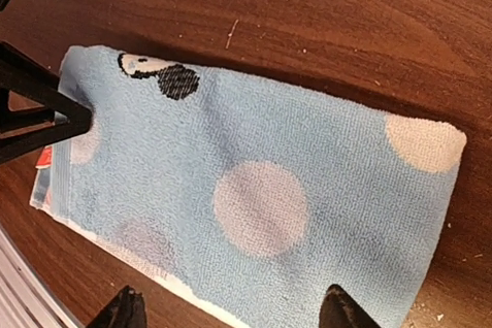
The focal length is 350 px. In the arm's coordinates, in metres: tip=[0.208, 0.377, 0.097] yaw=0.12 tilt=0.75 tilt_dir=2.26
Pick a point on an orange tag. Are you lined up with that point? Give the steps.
Orange tag: pixel (44, 161)
Where the gripper would land if lowered vertically: (295, 259)
Gap right in the image ≈ -0.189 m
Gap up in the image ≈ 0.052 m
Image right, in the arm's axes = (cos(yaw), sin(yaw)) = (cos(0.12), sin(0.12)) = (0.993, 0.120)
Image up, in the arm's axes = (-sin(yaw), cos(yaw)) = (-0.120, 0.993)
Move = gap right × image right + gap up × image up = -0.189 × (0.993, 0.120) + 0.052 × (-0.120, 0.993) = (-0.194, 0.029) m
Goal = tip + move = (0.208, 0.377) + (-0.194, 0.029) = (0.014, 0.406) m
Distance to move = √((-0.194)² + 0.029²) = 0.196 m
Lined up (within 0.02 m)? 0.196 ≥ 0.02, so no
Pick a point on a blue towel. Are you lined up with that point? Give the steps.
Blue towel: pixel (253, 192)
Where the gripper would land if lowered vertically: (295, 259)
Gap right in the image ≈ -0.019 m
Gap up in the image ≈ 0.033 m
Image right, in the arm's axes = (cos(yaw), sin(yaw)) = (cos(0.12), sin(0.12)) = (0.993, 0.120)
Image up, in the arm's axes = (-sin(yaw), cos(yaw)) = (-0.120, 0.993)
Move = gap right × image right + gap up × image up = -0.019 × (0.993, 0.120) + 0.033 × (-0.120, 0.993) = (-0.023, 0.030) m
Goal = tip + move = (0.208, 0.377) + (-0.023, 0.030) = (0.185, 0.407) m
Distance to move = √((-0.023)² + 0.030²) = 0.038 m
Lined up (within 0.02 m)? 0.038 ≥ 0.02, so no
